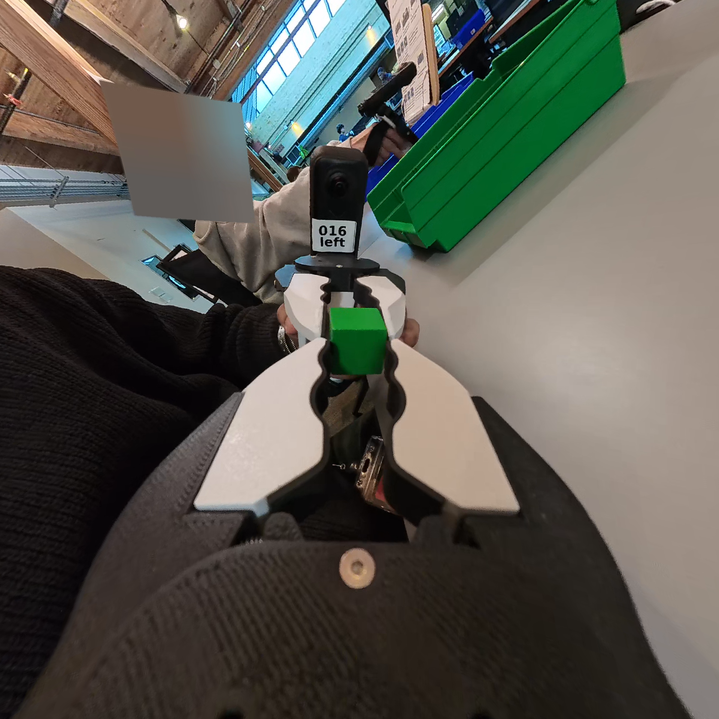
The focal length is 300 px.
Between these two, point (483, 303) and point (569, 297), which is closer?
point (569, 297)

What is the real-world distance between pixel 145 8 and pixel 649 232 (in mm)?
5648

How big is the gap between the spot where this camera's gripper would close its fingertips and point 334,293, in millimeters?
125

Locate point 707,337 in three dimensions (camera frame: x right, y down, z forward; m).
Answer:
(0.164, -0.010, 0.142)

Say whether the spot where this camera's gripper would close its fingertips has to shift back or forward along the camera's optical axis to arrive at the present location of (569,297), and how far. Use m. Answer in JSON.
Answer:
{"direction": "forward", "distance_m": 0.068}

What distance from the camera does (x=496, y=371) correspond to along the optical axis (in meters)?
0.218

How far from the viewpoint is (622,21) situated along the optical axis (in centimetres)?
44.0

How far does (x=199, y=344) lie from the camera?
15.30 inches

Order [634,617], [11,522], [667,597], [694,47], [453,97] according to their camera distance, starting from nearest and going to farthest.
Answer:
[634,617] < [667,597] < [11,522] < [694,47] < [453,97]

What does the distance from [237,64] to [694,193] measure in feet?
22.434

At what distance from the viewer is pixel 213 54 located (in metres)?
4.463

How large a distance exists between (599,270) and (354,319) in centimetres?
18.6

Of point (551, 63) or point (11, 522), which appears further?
point (551, 63)

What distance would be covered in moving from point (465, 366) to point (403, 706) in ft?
0.735

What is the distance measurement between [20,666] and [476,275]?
0.399m

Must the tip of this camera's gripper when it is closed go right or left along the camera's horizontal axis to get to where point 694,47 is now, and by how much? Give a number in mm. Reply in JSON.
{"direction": "right", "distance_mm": 331}

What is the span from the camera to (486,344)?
243 millimetres

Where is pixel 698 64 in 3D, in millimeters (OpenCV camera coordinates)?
(309, -269, 275)

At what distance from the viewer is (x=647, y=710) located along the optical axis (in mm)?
40

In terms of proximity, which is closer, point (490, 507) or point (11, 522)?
point (490, 507)

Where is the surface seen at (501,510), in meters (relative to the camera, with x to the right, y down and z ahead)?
(0.030, 0.032, 0.064)

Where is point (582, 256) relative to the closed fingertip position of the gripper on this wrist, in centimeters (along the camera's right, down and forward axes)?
(17.0, -7.1, 8.4)

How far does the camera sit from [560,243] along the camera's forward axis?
25.6cm

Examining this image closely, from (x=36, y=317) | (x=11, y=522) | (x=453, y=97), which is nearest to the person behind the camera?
(x=11, y=522)

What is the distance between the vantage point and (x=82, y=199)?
396.8cm

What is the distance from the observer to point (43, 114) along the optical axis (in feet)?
10.840

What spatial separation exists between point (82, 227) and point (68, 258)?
0.717 meters
